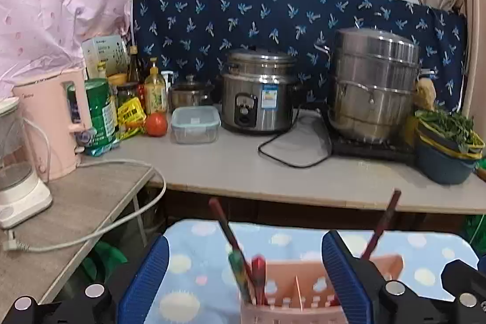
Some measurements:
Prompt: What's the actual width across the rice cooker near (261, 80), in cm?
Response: around 22.8 centimetres

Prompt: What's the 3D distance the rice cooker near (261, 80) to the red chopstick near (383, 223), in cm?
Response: around 61.7 centimetres

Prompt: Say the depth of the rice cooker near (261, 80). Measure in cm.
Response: around 78.0 centimetres

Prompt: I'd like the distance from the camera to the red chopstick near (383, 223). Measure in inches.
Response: around 10.0 inches

